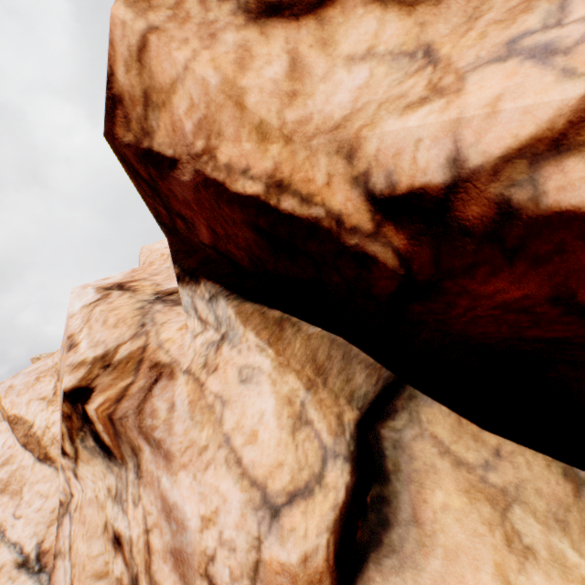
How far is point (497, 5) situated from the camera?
2709 mm

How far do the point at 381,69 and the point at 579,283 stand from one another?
8.84 feet

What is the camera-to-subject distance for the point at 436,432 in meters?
3.96

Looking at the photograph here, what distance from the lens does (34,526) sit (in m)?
11.8

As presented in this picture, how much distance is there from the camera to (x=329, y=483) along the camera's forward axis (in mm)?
3240

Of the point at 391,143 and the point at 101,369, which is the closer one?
the point at 391,143

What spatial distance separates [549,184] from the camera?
2074 mm

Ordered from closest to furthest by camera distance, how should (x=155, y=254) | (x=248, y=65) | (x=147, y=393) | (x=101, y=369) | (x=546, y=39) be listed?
(x=546, y=39) → (x=248, y=65) → (x=147, y=393) → (x=101, y=369) → (x=155, y=254)

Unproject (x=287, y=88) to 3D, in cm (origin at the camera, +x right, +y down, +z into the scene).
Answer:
(-6, -224, 320)

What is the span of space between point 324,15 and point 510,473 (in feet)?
18.6

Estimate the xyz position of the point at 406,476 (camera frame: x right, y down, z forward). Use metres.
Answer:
(1.40, 2.27, 3.60)

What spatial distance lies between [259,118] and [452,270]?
257cm

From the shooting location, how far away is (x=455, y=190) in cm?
244

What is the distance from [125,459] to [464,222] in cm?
554

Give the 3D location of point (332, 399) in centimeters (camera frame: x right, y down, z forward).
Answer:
(55, 150, 407)

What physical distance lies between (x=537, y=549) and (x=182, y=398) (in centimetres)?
434

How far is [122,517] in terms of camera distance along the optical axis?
14.9 feet

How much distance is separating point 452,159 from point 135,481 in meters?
5.70

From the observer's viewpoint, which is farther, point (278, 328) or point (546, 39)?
point (278, 328)

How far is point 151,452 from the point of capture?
163 inches

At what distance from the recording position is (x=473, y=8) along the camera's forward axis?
9.32 feet

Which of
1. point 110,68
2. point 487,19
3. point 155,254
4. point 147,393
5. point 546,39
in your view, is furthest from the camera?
point 155,254

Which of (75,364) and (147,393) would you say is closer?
(147,393)
